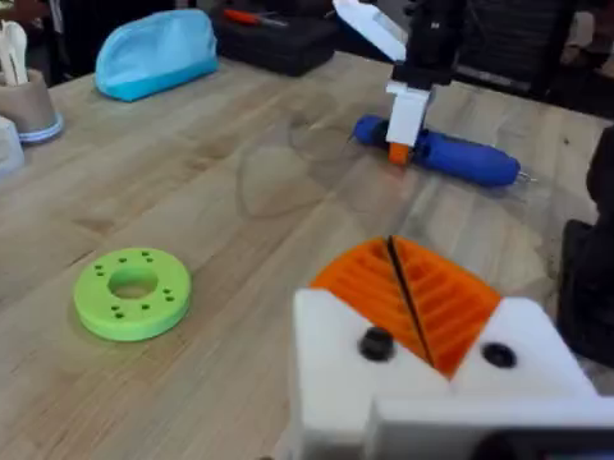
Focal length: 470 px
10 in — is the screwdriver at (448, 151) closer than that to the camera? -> no
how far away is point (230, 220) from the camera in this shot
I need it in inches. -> 18 in
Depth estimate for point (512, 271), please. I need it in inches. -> 18 in
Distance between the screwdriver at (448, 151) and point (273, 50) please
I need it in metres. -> 0.37 m
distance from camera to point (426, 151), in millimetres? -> 587 mm
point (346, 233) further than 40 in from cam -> no
